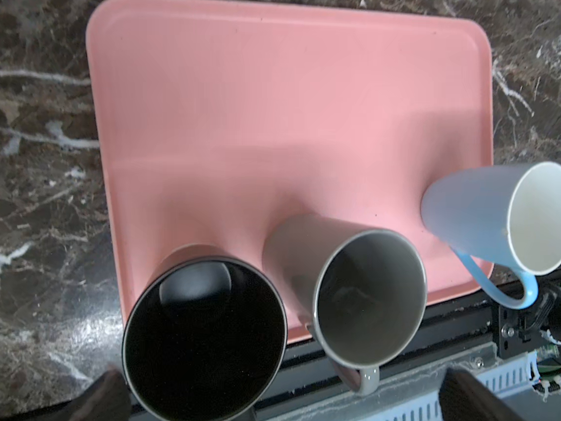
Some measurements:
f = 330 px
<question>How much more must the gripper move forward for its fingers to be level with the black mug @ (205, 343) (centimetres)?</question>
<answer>12.2</answer>
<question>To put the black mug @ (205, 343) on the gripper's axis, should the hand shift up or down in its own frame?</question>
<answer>down</answer>
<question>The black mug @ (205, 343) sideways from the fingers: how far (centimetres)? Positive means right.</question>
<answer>-6.1</answer>
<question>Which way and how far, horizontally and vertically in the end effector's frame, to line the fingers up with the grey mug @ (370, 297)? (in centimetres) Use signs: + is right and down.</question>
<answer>(+6.6, +8.6)</answer>
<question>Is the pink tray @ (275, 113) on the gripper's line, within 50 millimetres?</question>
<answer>Yep.</answer>
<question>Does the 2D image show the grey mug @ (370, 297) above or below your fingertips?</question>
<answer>Above.</answer>
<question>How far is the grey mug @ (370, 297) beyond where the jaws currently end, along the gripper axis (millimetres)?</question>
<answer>134</answer>
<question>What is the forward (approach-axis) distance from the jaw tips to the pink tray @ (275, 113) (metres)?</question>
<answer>0.229</answer>
